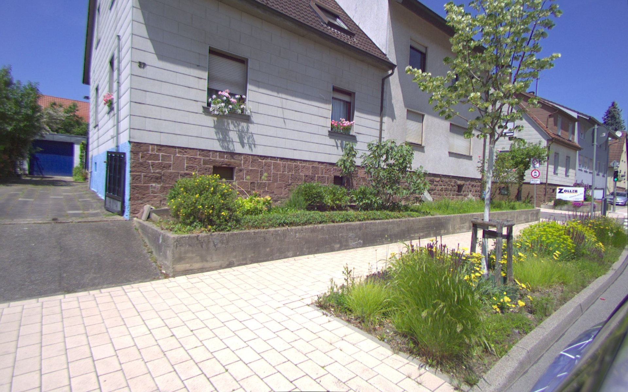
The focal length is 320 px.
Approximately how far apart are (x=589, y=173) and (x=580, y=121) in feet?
19.9

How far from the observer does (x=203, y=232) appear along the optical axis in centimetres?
507

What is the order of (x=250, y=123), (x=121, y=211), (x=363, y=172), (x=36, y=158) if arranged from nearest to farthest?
(x=121, y=211) < (x=250, y=123) < (x=363, y=172) < (x=36, y=158)

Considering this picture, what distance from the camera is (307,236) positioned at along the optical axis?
6.27 m

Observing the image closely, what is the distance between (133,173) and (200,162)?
143cm

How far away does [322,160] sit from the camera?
10008 mm

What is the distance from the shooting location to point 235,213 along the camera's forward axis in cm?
549

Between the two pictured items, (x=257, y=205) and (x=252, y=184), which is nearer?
(x=257, y=205)

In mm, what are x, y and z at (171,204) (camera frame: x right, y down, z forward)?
(-2194, 187, 5156)

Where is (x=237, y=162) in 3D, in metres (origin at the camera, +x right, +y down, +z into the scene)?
(-1.83, -0.73, 8.26)

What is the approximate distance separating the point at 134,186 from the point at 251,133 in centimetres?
306

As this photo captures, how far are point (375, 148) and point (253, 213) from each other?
5.51 meters

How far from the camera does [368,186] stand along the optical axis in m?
9.93

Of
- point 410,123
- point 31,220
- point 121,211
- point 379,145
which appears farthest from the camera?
point 410,123

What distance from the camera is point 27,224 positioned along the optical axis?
18.5 feet

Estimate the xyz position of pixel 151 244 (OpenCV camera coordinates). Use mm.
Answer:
(-2732, 864, 5607)

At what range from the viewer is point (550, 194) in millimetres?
24054

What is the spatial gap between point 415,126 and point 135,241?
1100 cm

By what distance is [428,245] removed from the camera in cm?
768

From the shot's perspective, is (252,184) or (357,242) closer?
(357,242)

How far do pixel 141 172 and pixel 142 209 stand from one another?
2.47 feet

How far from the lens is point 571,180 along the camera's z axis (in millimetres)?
27510

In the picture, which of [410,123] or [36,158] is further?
[36,158]
